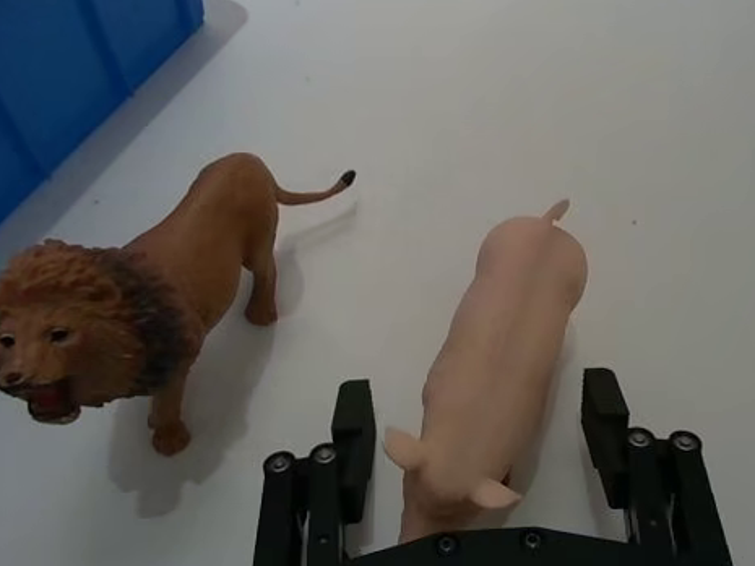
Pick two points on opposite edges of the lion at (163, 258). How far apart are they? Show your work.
True span: about 7.8 cm
Opposite edges: (47, 422), (239, 153)
Span in the image = sqrt((239 - 47)^2 + (422 - 153)^2) = 330 px
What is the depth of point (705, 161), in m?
0.26
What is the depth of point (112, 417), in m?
0.17
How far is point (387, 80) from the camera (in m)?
0.27
